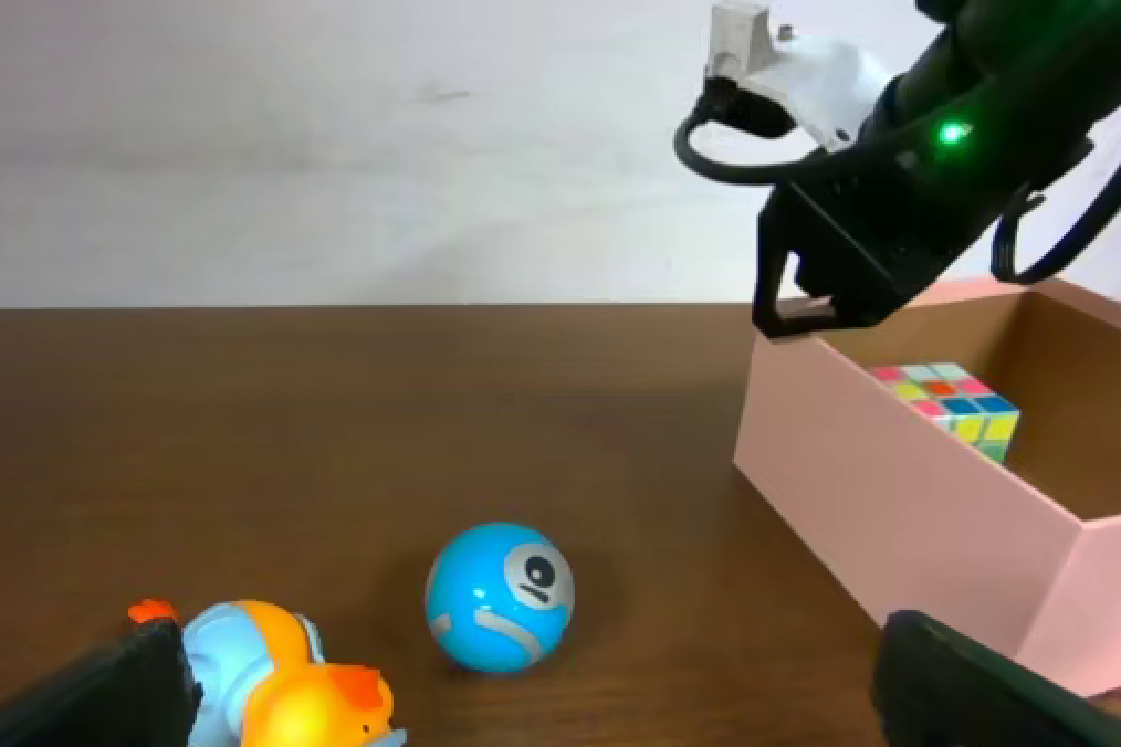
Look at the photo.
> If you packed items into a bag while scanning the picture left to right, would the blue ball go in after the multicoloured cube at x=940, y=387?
No.
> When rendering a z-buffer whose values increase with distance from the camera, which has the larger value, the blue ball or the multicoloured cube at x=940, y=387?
The multicoloured cube.
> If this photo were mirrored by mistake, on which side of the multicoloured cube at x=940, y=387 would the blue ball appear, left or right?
Right.
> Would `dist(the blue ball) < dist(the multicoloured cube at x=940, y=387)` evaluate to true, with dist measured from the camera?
Yes.
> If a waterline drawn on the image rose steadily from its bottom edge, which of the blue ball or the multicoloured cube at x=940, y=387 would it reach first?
The blue ball.
